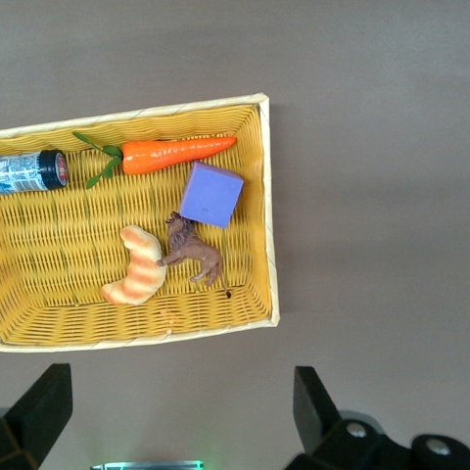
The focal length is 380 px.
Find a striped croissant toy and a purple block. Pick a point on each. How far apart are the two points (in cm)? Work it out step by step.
Striped croissant toy: at (145, 278), depth ~ 50.5 cm
Purple block: at (212, 188), depth ~ 44.4 cm
Offset across the image ~ 14.4 cm
Depth offset = 50.5 - 44.4 = 6.1 cm
Distance = sqrt(offset across the image**2 + depth offset**2) = sqrt(14.4**2 + 6.1**2) = 15.6 cm
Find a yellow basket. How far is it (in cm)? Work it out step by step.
Position in the image: (40, 252)
Opposite edges: (94, 117), (127, 345)
Apparent span = sqrt((127 - 94)**2 + (345 - 117)**2) = 230 px
Physical span ~ 28.9 cm
Depth = focal length * physical span / apparent span = 380 * 28.9 / 230 = 47.7 cm
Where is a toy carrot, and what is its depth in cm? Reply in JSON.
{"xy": [141, 157], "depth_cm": 45.5}
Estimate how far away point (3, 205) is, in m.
0.50
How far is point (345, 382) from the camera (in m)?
0.61
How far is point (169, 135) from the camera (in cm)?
46.4
